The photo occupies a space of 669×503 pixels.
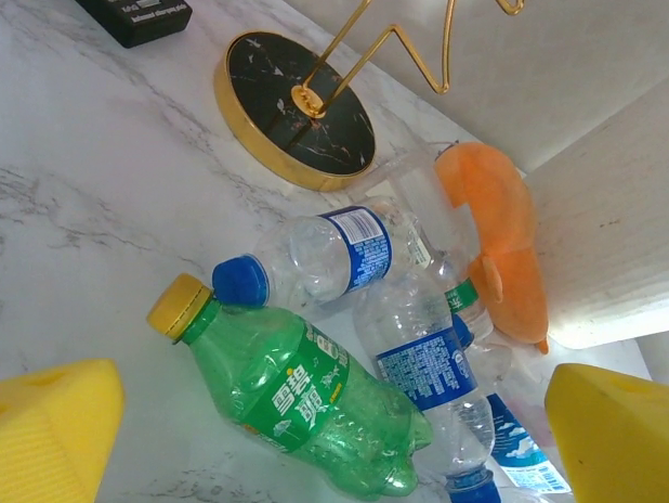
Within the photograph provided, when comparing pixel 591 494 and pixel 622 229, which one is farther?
pixel 622 229

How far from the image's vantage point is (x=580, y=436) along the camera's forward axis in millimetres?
86

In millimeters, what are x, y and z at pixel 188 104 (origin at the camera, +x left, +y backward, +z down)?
(106, -305, -106)

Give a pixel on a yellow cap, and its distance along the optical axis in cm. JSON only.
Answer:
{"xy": [180, 306], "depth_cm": 19.0}

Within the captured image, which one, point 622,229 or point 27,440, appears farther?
point 622,229

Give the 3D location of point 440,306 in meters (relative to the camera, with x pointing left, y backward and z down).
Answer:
(-0.070, -0.284, 0.036)

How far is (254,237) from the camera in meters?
0.289

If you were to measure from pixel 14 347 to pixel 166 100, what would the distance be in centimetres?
18.7

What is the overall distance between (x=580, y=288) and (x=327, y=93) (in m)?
0.317

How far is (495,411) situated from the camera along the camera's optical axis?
29.8 centimetres

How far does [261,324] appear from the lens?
20.2 centimetres

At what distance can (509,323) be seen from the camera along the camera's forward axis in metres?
0.397

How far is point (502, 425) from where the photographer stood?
0.299 meters

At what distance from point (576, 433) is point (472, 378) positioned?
0.195 meters

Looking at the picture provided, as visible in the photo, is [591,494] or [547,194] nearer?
[591,494]

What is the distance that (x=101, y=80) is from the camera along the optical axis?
268 mm

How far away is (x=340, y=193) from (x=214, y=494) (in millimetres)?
240

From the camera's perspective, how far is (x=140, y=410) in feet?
0.655
